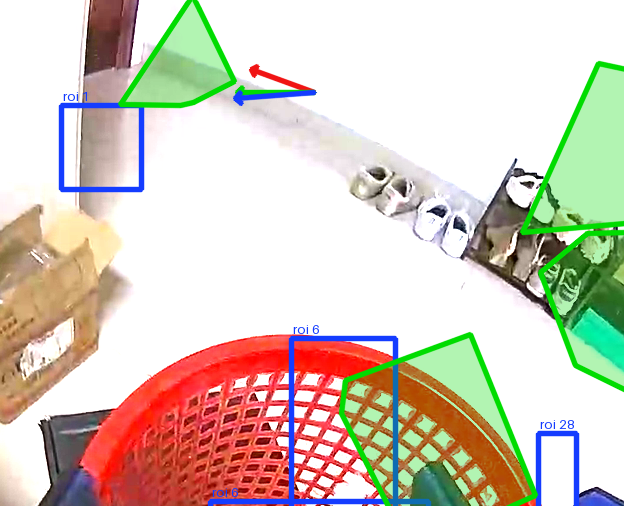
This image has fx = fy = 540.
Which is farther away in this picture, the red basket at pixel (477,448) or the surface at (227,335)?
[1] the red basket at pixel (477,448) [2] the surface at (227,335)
[2] the surface at (227,335)
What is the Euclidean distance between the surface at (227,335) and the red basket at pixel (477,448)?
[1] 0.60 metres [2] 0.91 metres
[2] 0.91 metres
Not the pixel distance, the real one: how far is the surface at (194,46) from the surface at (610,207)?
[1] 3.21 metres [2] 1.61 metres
[2] 1.61 metres
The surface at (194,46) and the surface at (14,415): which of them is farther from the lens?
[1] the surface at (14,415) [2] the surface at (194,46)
[2] the surface at (194,46)
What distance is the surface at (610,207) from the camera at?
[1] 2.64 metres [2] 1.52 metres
[2] 1.52 metres
